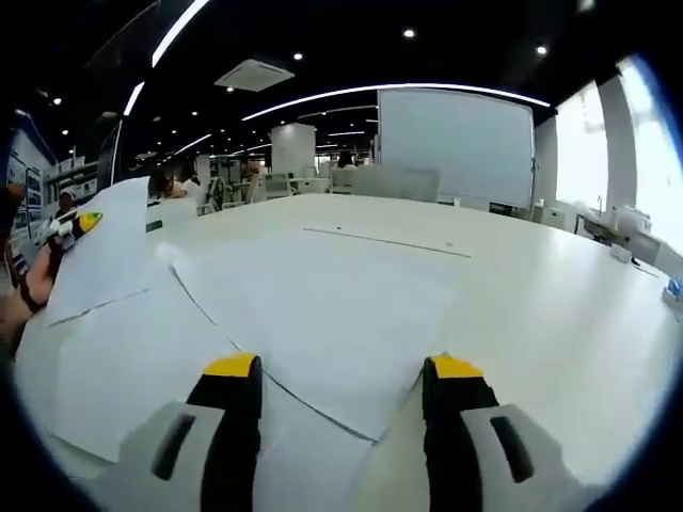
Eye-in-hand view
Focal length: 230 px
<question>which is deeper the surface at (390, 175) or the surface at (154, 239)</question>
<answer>The surface at (390, 175).</answer>
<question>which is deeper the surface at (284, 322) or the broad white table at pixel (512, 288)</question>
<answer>The broad white table at pixel (512, 288).</answer>
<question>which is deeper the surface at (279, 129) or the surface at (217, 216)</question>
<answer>The surface at (279, 129).</answer>
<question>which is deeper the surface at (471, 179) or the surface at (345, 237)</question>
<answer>The surface at (471, 179).</answer>
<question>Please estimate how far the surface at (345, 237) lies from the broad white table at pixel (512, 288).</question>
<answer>261 mm.</answer>
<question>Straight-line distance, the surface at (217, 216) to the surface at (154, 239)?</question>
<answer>240 mm.</answer>
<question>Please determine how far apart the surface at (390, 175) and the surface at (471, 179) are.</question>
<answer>441 mm.</answer>
